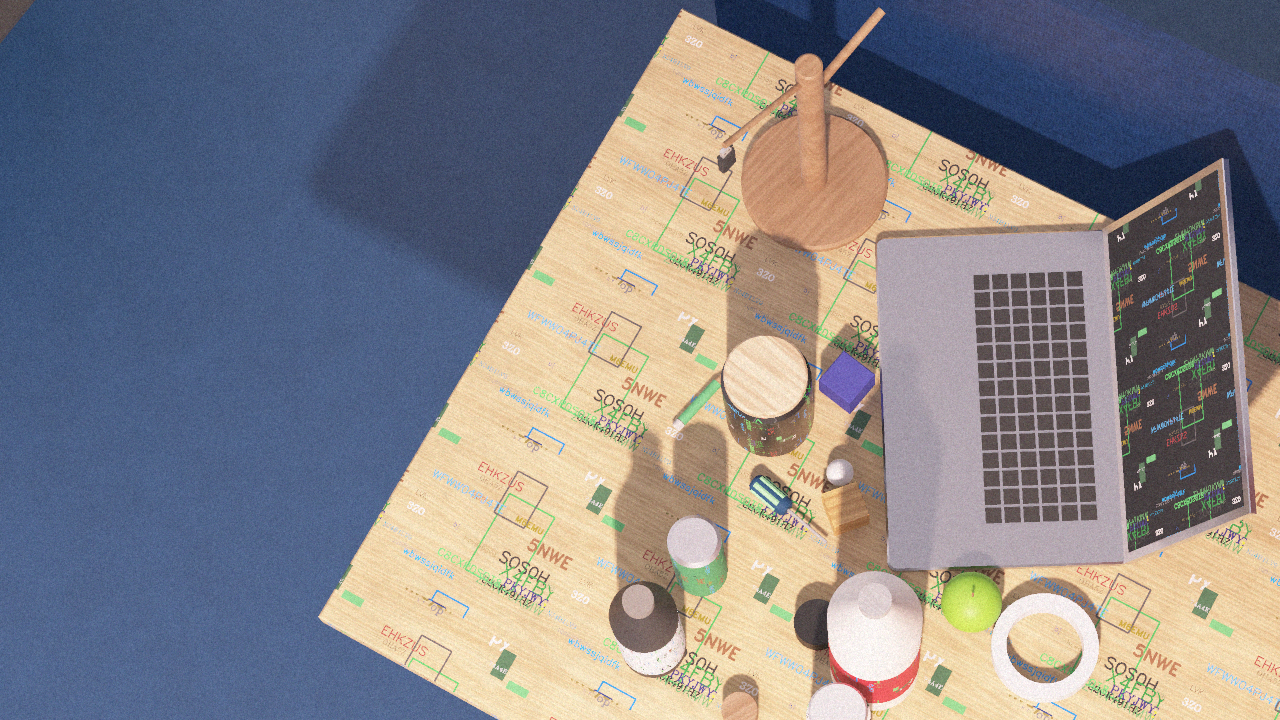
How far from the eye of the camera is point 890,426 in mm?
2946

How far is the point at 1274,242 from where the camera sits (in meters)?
3.045

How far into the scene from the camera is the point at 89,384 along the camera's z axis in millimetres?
4030

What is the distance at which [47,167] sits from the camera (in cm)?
413.1

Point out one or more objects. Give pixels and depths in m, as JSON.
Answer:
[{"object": "screwdriver", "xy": [776, 500], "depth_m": 2.922}, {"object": "cube", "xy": [845, 508], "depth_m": 2.898}]

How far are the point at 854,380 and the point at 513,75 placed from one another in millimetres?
1320

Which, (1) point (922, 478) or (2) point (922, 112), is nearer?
(1) point (922, 478)

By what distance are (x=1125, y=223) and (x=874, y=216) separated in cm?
25.8

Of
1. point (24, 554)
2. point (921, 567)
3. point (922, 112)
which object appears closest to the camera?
point (921, 567)

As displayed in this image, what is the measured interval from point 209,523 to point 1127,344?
151.4 centimetres

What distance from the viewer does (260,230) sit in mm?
4078

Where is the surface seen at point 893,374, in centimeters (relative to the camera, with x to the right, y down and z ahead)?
(25.9, 1.5, 296.2)

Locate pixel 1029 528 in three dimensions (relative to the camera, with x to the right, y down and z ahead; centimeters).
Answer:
(39.0, 16.9, 290.4)

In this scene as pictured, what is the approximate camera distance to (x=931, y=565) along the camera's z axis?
2.900 metres

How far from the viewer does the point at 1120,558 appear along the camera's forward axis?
288.8 cm

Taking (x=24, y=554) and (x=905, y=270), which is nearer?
(x=905, y=270)

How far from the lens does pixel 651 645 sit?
9.048 ft

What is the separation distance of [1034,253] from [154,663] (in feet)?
4.903
